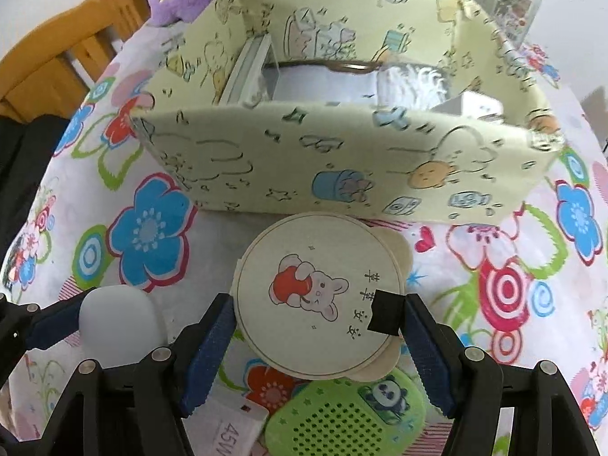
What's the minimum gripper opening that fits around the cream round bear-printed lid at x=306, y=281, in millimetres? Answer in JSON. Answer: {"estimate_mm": 60}
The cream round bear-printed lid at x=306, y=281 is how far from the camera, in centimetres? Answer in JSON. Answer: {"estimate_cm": 11.4}
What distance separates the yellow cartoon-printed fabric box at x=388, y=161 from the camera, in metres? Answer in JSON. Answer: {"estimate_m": 0.107}
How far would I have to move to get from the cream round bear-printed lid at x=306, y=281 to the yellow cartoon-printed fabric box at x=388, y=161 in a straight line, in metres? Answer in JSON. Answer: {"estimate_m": 0.060}
